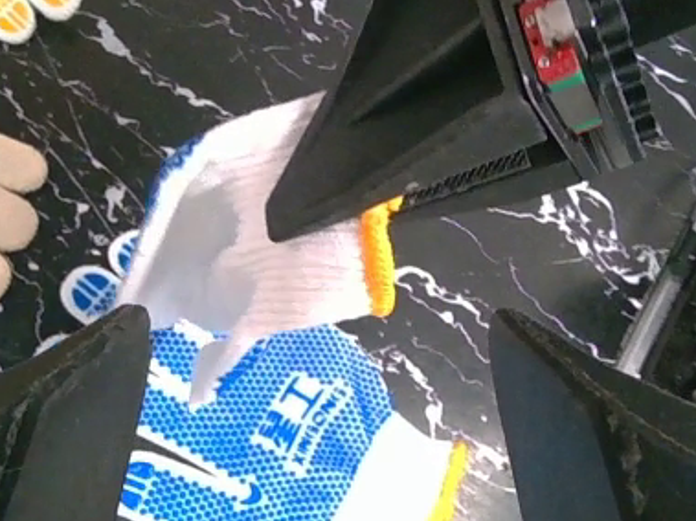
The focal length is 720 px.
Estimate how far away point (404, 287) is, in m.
0.418
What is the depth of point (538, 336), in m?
0.123
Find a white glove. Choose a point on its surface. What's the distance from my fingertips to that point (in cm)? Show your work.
Where the fingertips would meet: pixel (318, 324), depth ≈ 14.9 cm
White glove: pixel (208, 268), depth ≈ 21.6 cm
Ahead = object depth - fingertip depth = 21.6 - 14.9 = 6.7 cm
Right of the fingertips ≈ -3.3 cm
Down from the fingertips ≈ -0.8 cm
Total distance = √(ahead² + right² + down²) = √(6.7² + (-3.3)² + (-0.8)²) = 7.5 cm
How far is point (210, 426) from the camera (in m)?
0.355
